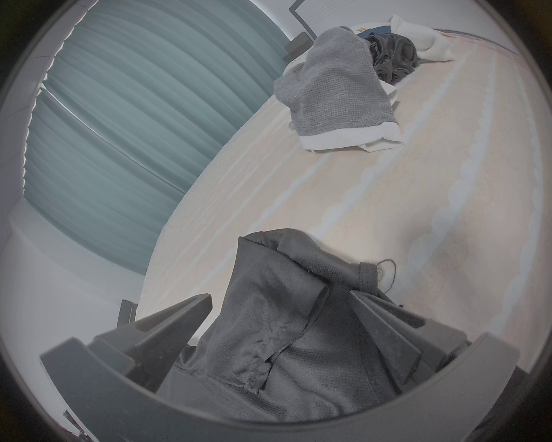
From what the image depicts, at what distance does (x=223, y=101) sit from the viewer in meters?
0.991

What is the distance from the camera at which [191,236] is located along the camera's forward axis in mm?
402

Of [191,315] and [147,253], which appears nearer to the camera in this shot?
[191,315]

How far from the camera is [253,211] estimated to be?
0.234 metres

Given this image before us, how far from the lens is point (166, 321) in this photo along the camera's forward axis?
51 mm

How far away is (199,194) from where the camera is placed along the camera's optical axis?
0.626 metres

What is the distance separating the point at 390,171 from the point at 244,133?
0.705m

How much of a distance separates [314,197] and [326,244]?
0.061 metres

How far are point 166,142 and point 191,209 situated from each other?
94.1cm

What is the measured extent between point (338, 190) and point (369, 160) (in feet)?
0.161

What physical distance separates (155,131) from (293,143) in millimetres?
1373

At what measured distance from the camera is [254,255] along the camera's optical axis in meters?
0.150

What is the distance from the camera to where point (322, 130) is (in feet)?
0.562

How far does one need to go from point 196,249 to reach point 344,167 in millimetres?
336

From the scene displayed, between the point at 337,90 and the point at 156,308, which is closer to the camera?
the point at 337,90

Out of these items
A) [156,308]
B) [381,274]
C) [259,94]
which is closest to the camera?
[381,274]

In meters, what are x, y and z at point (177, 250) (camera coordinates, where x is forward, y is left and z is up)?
(0.448, 0.335, -0.100)

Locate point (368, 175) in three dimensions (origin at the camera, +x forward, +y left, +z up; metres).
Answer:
(0.130, -0.093, 0.045)

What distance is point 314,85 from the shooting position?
0.142 m

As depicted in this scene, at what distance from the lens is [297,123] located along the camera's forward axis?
20.6 centimetres

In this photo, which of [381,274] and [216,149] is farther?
[216,149]

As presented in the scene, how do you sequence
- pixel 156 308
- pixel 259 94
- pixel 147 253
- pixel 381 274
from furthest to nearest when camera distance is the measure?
1. pixel 147 253
2. pixel 259 94
3. pixel 156 308
4. pixel 381 274

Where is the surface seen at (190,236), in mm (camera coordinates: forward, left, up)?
(406, 254, -47)
